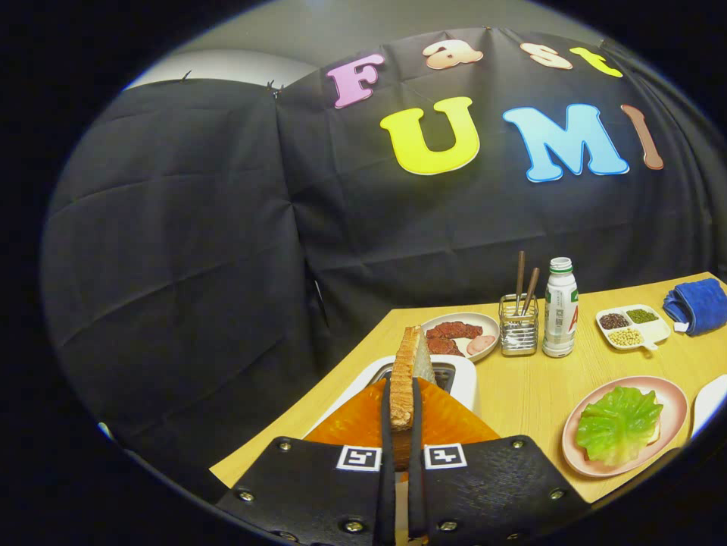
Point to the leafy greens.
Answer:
(618, 423)

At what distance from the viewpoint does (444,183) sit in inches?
27.45

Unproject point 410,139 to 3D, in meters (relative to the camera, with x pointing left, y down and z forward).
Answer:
(-0.135, -0.518, 0.712)

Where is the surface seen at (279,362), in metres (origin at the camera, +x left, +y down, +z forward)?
(0.323, 0.373, 0.833)

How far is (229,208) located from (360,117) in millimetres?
598

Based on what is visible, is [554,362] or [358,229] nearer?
[554,362]

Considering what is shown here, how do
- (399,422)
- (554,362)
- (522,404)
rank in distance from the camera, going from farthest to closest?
(554,362) > (522,404) > (399,422)

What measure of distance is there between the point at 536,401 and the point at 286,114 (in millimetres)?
1375

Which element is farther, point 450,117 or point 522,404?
point 450,117

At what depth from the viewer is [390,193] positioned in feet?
2.595

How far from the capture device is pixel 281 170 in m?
0.928

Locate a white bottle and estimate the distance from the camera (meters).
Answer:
[560,308], 0.301 meters

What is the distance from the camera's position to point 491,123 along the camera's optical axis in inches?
22.28

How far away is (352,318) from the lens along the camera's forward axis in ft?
3.287

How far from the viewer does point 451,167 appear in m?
0.676

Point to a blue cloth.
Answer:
[699, 305]

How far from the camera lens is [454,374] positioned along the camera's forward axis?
186 millimetres

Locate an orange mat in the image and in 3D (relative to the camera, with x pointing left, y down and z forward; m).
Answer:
[450,422], at (-0.034, 0.072, 0.082)

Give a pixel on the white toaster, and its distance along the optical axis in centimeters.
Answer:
[463, 380], 17.4 centimeters

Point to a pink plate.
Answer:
[669, 409]

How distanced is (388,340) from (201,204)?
73.5 centimetres

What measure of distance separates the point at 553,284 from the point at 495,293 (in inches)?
16.17

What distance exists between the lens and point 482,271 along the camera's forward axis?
0.706 meters
